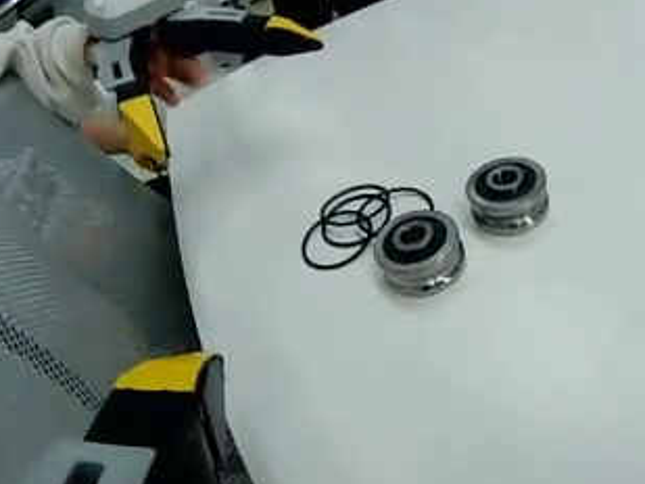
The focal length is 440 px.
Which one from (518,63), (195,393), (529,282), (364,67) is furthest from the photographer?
(364,67)

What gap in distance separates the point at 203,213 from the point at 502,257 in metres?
0.233

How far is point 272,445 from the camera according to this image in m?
0.176

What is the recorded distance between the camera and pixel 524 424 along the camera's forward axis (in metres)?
0.136

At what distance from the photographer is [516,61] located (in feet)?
1.069

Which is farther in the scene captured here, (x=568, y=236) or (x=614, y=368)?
(x=568, y=236)

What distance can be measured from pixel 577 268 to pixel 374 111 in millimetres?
229

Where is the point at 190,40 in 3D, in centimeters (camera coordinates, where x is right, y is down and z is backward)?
(-11.8, -15.4, -32.9)

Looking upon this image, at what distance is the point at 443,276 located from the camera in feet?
0.630

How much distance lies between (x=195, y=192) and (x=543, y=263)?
28.9cm

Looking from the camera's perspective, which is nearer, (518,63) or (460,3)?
(518,63)

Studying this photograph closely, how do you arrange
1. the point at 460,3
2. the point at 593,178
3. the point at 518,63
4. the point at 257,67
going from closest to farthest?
1. the point at 593,178
2. the point at 518,63
3. the point at 460,3
4. the point at 257,67

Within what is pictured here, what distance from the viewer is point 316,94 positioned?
42.9cm

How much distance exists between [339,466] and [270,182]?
0.727ft

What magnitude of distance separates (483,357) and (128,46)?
0.977ft

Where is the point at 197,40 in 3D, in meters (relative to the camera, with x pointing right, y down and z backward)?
(-0.113, -0.154, -0.329)

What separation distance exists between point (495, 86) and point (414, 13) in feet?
0.977

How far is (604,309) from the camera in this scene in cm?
14.9

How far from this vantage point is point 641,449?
10.7 centimetres

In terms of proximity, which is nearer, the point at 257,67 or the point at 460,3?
the point at 460,3

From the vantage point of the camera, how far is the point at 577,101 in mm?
252

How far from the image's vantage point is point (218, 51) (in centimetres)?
33.4

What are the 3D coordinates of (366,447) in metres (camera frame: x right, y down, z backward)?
(0.011, 0.079, -0.159)
